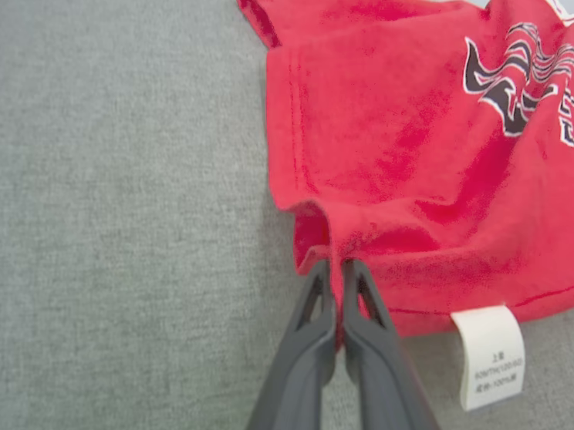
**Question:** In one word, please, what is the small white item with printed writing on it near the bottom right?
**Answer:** Label

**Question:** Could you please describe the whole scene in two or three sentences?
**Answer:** A red piece of clothing with a black and white printed design lies on a plain grey-green surface, with a white label sticking out from its edge. A dark gripper reaches in from the bottom of the photo and is holding a bit of the red fabric between its jaws.

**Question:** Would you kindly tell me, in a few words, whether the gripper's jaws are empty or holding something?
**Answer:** Holding something

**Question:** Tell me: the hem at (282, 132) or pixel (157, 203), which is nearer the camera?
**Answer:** Going with pixel (157, 203).

